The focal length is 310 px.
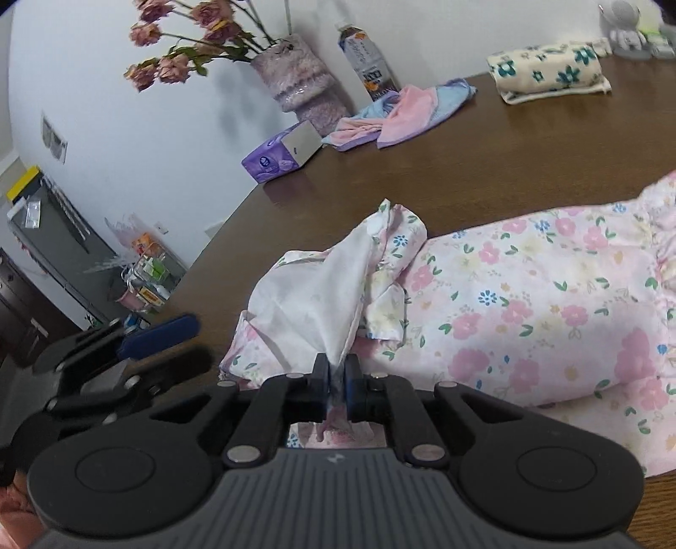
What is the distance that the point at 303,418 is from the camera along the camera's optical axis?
3.50 inches

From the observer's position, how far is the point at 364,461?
54 mm

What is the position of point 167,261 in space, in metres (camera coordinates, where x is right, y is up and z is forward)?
(-1.019, 0.149, 1.691)

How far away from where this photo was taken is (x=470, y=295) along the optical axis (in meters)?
0.162

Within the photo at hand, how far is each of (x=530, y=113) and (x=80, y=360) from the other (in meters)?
0.488

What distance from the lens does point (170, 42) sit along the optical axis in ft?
1.993

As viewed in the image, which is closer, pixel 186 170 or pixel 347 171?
pixel 347 171

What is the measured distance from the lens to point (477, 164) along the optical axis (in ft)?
0.868

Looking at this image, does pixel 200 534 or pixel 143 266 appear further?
pixel 143 266

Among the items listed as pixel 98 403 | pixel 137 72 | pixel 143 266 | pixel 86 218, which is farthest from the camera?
pixel 86 218

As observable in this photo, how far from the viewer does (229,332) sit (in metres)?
0.300

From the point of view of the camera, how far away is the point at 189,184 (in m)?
1.131

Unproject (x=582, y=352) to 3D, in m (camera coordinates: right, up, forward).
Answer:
(0.105, -0.029, 0.104)

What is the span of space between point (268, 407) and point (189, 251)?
172.9 cm

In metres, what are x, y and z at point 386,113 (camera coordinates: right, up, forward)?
(0.077, 0.272, 0.441)

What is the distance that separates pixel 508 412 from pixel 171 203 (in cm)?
153.3

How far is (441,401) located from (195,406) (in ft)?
0.229

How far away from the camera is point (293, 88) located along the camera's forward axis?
1.809 feet

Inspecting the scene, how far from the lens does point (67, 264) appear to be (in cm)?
188.2

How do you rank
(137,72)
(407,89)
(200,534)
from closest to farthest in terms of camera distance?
1. (200,534)
2. (407,89)
3. (137,72)

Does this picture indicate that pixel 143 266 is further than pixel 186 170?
Yes

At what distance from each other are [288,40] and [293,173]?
292 millimetres

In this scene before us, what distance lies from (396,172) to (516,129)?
0.488 feet
